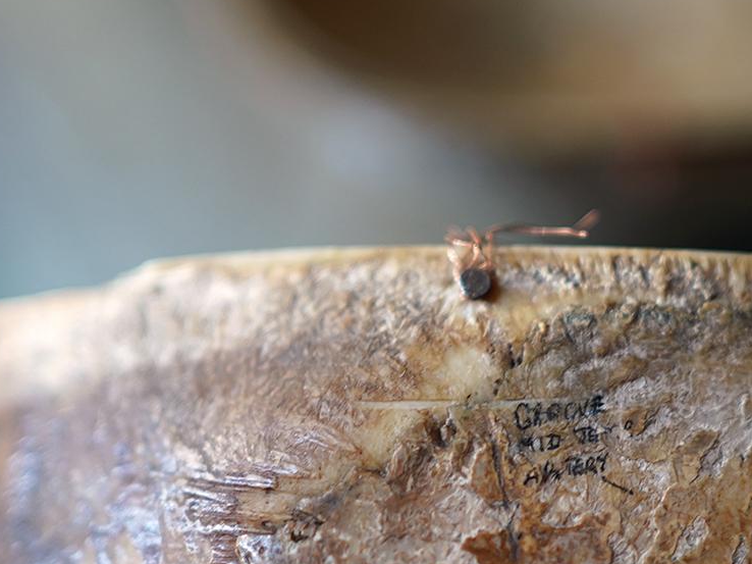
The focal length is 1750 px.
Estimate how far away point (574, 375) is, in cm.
17.1
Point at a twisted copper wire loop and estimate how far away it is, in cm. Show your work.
Location: (486, 240)
Opposite edges: (448, 252), (596, 220)
Apparent span = sqrt((596 - 448)^2 + (252 - 220)^2) = 151 px
Real span: about 1.5 cm
Distance from the camera = focal length * real span / apparent span = 1750 * 1.5 / 151 = 17.4 cm
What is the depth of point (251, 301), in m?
0.18
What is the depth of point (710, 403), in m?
0.17
